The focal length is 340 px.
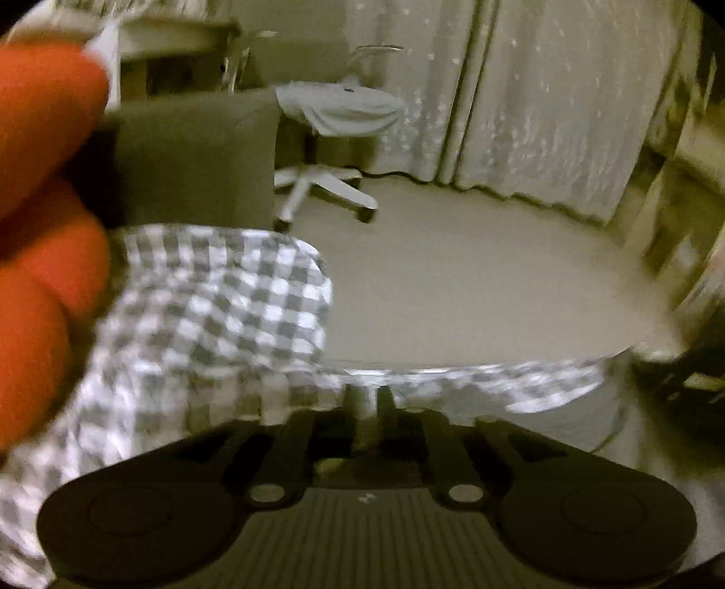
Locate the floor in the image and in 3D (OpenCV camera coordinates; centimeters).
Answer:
[475, 281], at (35.8, -10.7, 105.9)

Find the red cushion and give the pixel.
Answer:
[38,179]

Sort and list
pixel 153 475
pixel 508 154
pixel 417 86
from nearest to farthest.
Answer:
1. pixel 153 475
2. pixel 417 86
3. pixel 508 154

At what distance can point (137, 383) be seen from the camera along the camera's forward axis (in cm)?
17.9

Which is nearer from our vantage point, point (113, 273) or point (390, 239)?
point (113, 273)

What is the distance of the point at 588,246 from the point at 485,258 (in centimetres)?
82.1

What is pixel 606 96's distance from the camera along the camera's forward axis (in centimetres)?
115.8

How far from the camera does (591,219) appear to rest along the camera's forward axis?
5.783 ft

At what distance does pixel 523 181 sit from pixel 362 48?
102.4 centimetres

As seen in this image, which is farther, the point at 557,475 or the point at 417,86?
the point at 417,86

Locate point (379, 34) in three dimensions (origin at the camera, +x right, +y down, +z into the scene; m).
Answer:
(0.063, -1.195, 1.077)

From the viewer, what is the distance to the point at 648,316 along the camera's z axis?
3.695 ft

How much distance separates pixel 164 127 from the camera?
23.7cm

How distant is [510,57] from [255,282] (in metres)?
1.57

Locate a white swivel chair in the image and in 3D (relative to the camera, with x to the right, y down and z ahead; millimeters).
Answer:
(340, 112), at (-72, -578, 844)

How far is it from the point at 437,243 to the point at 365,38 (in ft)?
3.15

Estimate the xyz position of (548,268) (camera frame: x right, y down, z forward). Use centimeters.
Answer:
(74.2, -18.4, 122.3)

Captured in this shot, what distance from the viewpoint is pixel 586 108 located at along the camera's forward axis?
1228mm

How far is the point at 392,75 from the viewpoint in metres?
1.21

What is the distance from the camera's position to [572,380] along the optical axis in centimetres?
24.9
